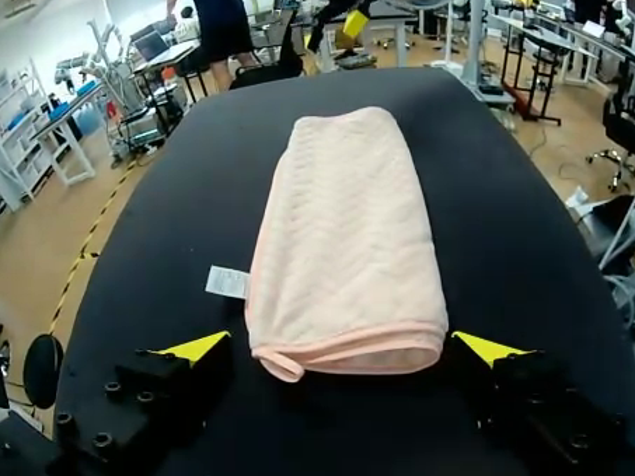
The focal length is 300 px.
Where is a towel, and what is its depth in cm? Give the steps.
Pixel: (345, 241)
Edge pixels: (253, 261), (430, 233)
Apparent size = sqrt((430 - 253)**2 + (261 - 233)**2) = 179 px
Real size ~ 16.3 cm
Distance from the camera = focal length * real size / apparent size = 300 * 16.3 / 179 = 27.3 cm
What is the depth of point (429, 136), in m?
0.436
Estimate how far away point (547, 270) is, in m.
0.255
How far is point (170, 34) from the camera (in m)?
2.987
